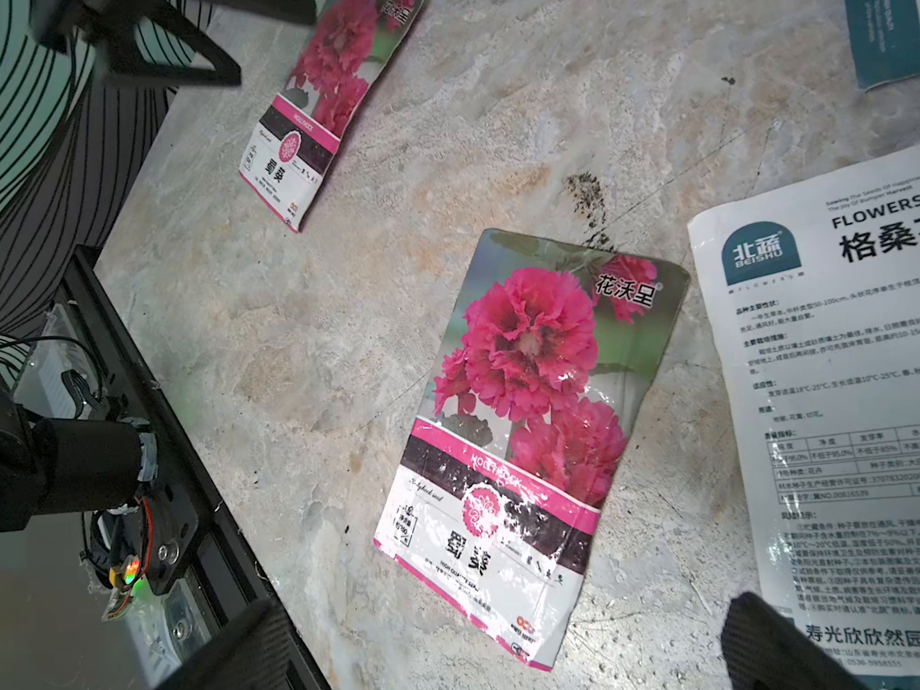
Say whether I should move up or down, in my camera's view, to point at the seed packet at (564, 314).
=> Up
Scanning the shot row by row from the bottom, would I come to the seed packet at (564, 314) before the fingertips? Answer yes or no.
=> No
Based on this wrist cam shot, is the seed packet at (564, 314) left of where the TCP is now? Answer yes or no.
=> No
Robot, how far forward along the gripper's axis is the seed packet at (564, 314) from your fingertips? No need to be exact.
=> 141mm
